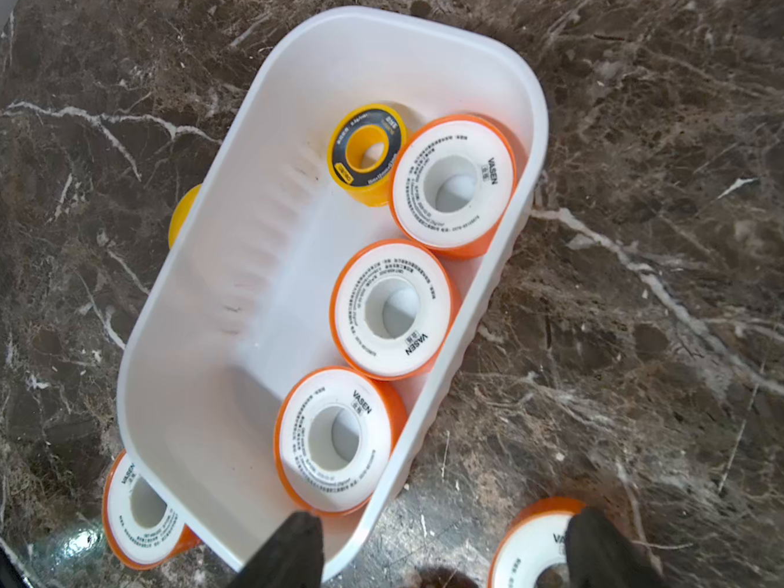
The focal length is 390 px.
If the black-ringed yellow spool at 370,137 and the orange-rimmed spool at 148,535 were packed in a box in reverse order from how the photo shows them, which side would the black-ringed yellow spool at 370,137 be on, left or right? Left.
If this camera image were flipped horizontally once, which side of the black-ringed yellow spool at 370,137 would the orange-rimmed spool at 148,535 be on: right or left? Right.
